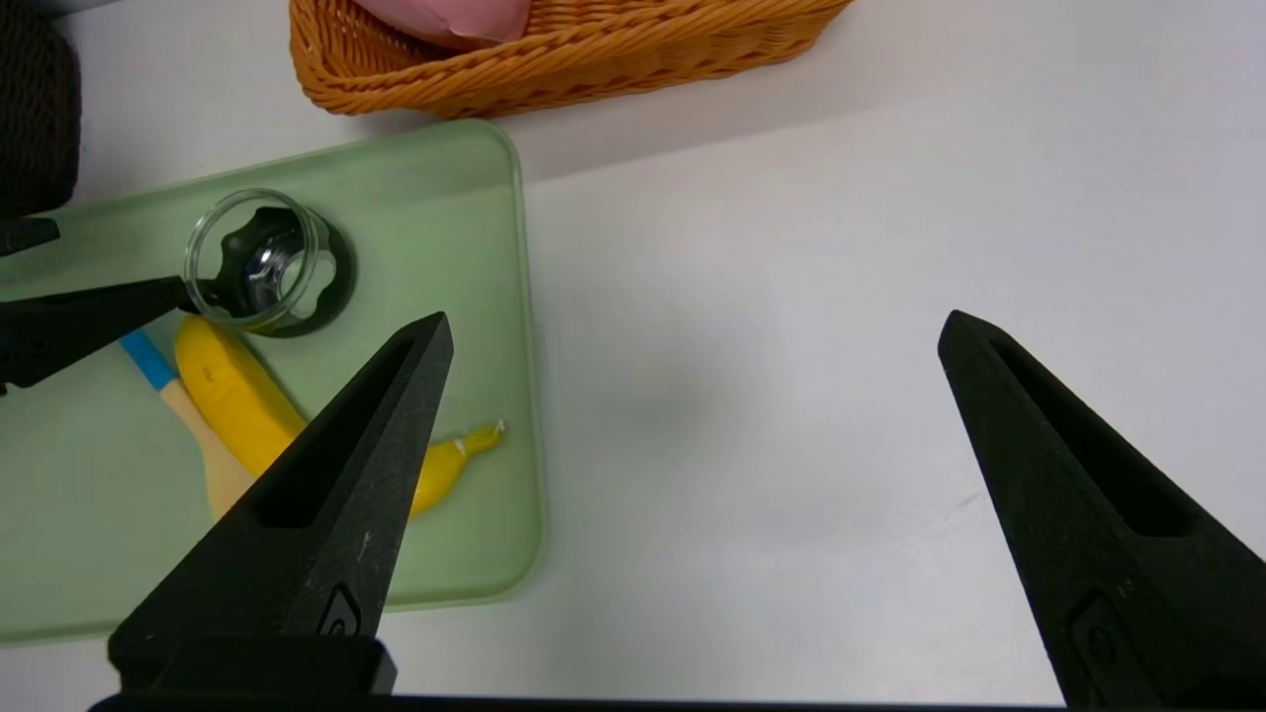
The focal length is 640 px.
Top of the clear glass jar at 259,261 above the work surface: 2.0 inches.
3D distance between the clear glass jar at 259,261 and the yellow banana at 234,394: 3.0 inches.
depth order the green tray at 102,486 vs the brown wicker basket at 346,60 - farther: The green tray.
